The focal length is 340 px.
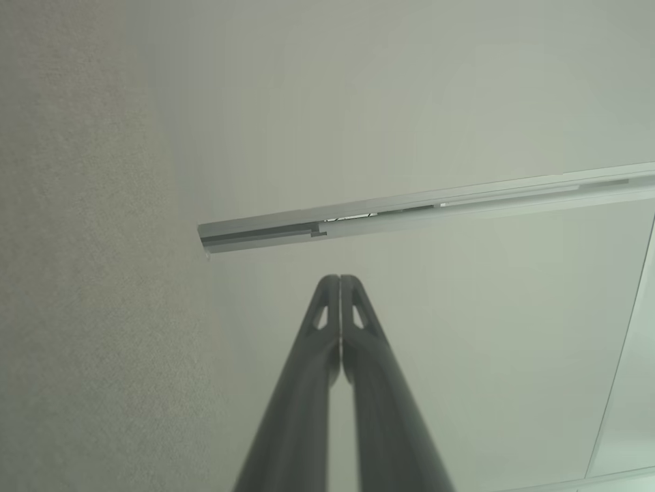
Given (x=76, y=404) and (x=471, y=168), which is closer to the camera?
(x=76, y=404)

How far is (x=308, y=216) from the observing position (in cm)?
65.9

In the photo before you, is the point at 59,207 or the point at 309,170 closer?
the point at 59,207

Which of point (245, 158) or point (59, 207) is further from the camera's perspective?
point (245, 158)

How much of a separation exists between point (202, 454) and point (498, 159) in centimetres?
60.4

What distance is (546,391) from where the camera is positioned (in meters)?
0.81

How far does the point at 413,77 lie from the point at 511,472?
3.581ft

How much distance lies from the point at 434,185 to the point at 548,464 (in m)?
0.93

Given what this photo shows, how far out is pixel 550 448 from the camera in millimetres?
908

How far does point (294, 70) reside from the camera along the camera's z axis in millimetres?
549

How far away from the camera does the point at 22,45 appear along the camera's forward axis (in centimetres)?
17.9

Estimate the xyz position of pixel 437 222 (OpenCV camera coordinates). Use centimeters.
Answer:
(21.6, -4.6, 65.6)

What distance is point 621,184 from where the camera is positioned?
1.913ft

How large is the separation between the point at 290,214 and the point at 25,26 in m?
0.49

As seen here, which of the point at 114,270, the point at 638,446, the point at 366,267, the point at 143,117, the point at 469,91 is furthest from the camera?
the point at 638,446

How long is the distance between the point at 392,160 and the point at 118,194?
0.46 metres

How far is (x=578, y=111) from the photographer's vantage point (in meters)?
0.54

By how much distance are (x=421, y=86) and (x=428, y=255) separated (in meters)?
0.32

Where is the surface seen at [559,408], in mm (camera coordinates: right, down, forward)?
(596, 418, 837)

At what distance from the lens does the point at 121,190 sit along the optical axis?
25.2cm

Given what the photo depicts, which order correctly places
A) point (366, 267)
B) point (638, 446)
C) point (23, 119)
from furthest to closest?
point (638, 446) > point (366, 267) > point (23, 119)

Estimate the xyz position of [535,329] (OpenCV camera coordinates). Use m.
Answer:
(0.466, 0.189, 0.739)

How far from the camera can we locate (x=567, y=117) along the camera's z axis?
54.2 cm
